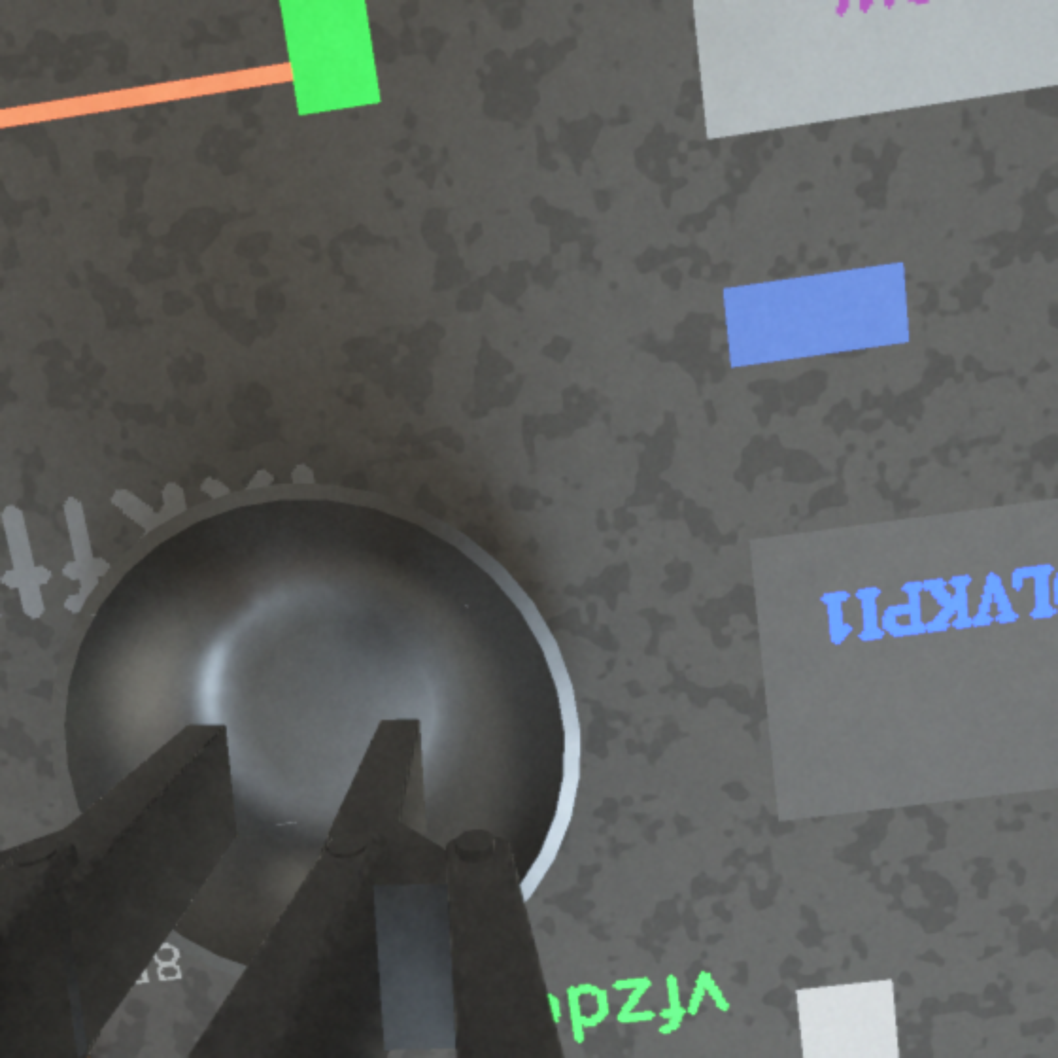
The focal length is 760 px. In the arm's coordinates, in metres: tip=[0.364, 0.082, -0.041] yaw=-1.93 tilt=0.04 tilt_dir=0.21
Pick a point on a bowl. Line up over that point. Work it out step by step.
Bowl: at (312, 682)
Spot straight below the gripper: (359, 702)
Error right in the image ~ -0.010 m
Error up in the image ~ 0.005 m
Image right, in the arm's axes = (cos(yaw), sin(yaw)) = (cos(-1.93), sin(-1.93)) = (-0.352, -0.936)
Image up, in the arm's axes = (-sin(yaw), cos(yaw)) = (0.936, -0.352)
Move = error right * image right + error up * image up = -0.010 * (-0.352, -0.936) + 0.005 * (0.936, -0.352) = (0.008, 0.008) m
Goal = tip + move = (0.364, 0.082) + (0.008, 0.008) = (0.372, 0.090) m
Distance to move = sqrt(0.008**2 + 0.008**2) = 0.011 m
Lined up before the move (within 0.02 m)? 0.011 < 0.02, so yes
